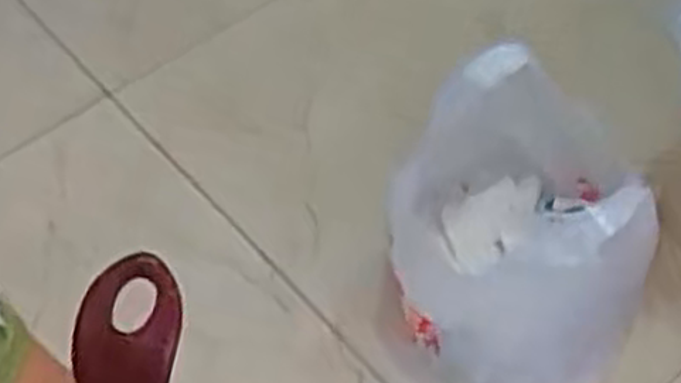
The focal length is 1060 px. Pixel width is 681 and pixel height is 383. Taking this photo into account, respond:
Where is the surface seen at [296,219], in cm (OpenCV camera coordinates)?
(-5.5, 3.5, 133.1)

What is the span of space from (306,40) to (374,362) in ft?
1.993

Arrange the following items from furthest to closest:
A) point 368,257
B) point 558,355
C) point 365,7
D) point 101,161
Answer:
point 365,7
point 101,161
point 368,257
point 558,355

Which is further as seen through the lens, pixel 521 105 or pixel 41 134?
pixel 41 134

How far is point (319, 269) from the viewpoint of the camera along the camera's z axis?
128.9cm

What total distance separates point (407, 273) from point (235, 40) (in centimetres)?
66.5

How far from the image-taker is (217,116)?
4.963ft

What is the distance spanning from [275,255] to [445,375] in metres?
0.258

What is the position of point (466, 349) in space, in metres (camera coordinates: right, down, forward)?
(0.140, 0.175, 1.173)

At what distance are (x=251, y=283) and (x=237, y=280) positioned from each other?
1.7cm

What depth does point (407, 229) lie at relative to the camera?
3.623ft

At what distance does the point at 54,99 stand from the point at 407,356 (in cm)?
64.0

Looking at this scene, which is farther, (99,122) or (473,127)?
(99,122)

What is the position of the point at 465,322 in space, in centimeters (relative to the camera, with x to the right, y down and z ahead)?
(13.4, 14.2, 114.3)

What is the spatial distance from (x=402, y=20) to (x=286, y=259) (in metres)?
0.521

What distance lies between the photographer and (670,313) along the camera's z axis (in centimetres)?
126.0

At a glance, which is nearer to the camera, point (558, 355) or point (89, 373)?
point (89, 373)

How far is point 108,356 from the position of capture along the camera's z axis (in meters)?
0.325

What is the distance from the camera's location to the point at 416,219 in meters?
1.097

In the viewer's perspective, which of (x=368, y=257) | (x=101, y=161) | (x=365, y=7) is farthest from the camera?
(x=365, y=7)

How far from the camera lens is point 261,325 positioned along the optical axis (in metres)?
1.258

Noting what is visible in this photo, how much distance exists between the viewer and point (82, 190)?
1.393m

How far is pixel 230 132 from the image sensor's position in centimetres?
149.6
